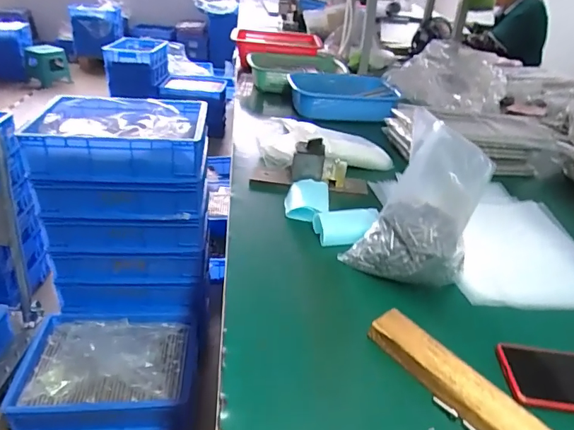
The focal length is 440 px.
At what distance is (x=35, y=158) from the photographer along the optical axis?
996mm

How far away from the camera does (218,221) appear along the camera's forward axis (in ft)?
6.111

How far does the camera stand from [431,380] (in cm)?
44.0

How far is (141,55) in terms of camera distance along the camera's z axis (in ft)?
8.654

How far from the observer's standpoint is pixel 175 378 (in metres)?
1.117

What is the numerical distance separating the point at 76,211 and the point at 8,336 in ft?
1.321

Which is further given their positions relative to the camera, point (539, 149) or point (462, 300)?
point (539, 149)

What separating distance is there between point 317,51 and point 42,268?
47.56 inches

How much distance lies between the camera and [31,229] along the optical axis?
149.6 cm

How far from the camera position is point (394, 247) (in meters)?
0.555

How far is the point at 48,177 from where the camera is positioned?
3.312 ft

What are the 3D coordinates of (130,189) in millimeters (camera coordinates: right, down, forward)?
(-372, -61, 1048)

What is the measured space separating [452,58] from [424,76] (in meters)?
0.118

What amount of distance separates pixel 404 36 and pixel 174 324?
59.67 inches

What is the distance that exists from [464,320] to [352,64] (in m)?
1.151

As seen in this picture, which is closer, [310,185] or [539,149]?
[310,185]

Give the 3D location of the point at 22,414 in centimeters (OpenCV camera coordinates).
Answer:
(-58.9, 44.4, 98.3)

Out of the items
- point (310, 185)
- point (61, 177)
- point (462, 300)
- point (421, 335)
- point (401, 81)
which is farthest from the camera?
point (401, 81)

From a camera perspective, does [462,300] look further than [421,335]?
Yes

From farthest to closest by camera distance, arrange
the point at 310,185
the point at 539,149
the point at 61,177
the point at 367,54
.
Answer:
the point at 367,54, the point at 61,177, the point at 539,149, the point at 310,185

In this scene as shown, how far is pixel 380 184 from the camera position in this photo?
82.2 cm

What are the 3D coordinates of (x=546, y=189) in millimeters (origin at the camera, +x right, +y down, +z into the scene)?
(551, -53, 934)

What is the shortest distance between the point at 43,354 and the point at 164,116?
0.672 meters
